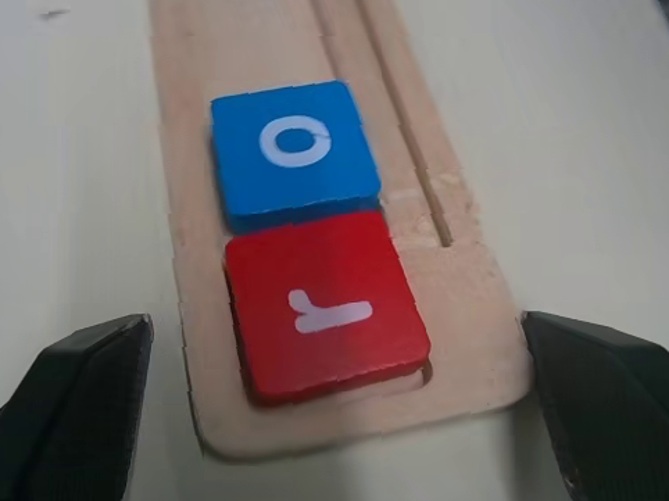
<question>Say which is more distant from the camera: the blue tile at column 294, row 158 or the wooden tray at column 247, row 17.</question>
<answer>The wooden tray</answer>
